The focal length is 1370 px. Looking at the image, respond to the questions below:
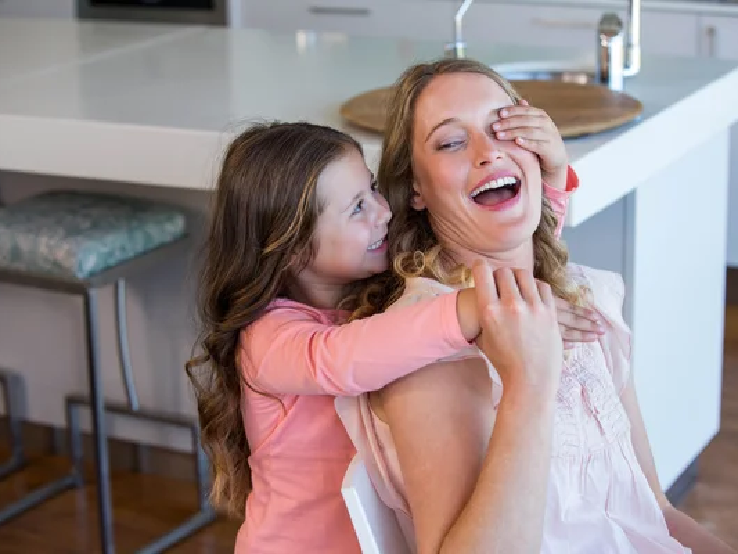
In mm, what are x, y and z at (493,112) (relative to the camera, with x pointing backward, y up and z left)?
(-1390, 167, -127)

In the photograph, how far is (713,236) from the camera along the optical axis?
106 inches

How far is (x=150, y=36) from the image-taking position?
312 centimetres

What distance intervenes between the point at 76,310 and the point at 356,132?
1008 mm

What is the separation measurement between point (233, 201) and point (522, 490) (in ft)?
1.40

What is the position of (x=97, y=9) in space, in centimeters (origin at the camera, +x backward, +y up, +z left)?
(-477, 93, 94)

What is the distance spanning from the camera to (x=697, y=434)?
8.97 ft

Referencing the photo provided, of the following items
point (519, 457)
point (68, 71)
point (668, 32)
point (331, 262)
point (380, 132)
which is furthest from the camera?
point (668, 32)

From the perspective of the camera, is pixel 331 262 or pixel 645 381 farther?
pixel 645 381

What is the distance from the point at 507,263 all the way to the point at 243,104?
104 cm

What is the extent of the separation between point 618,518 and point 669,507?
188 millimetres

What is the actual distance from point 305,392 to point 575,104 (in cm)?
100

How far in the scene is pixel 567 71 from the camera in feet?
8.65

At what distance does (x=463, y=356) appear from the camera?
4.26ft

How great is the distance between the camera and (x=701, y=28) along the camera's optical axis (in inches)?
150

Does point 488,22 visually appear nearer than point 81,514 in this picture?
No

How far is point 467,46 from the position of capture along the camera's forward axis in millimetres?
2863

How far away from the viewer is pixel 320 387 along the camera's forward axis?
1337 mm

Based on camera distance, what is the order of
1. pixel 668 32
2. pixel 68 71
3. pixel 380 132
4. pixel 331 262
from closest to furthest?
pixel 331 262, pixel 380 132, pixel 68 71, pixel 668 32

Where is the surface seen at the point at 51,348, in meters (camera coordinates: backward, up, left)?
(-2.95, -0.15, 0.68)

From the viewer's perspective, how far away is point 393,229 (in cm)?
147

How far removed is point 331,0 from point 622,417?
10.2ft
